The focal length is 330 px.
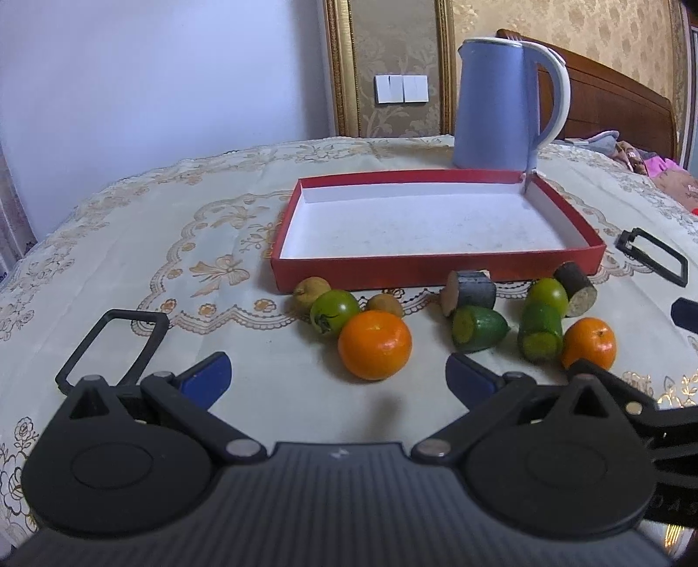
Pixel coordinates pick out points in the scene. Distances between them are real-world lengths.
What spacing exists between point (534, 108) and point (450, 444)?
1.735ft

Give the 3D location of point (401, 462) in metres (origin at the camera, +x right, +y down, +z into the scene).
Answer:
(0.013, 0.038, 0.057)

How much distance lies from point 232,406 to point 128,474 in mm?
154

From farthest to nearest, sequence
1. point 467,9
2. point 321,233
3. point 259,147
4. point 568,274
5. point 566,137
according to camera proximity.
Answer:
point 566,137 → point 467,9 → point 259,147 → point 321,233 → point 568,274

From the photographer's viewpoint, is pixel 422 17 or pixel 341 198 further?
pixel 422 17

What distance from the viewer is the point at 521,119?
1.323 ft

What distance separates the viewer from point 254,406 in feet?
0.616

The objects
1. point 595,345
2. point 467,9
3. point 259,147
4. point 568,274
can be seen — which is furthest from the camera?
point 467,9

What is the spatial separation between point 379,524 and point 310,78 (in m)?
1.077

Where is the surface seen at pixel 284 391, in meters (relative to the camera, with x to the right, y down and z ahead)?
(-0.035, 0.074, 0.196)

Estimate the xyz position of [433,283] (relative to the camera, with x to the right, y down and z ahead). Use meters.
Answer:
(0.079, 0.007, 0.264)

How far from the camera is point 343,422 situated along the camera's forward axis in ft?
0.578

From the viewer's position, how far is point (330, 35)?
73.8 centimetres

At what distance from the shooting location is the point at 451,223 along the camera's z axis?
0.346 meters

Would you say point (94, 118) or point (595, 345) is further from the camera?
point (94, 118)

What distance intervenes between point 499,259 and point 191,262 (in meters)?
0.304

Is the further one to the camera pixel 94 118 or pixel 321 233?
pixel 94 118

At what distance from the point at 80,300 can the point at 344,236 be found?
1.045 ft

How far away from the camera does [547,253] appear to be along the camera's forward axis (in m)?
0.236

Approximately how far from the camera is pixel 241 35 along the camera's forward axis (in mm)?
756

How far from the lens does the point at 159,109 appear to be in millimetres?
813

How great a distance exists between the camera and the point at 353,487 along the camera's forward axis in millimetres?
50

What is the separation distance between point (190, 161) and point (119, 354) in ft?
1.961
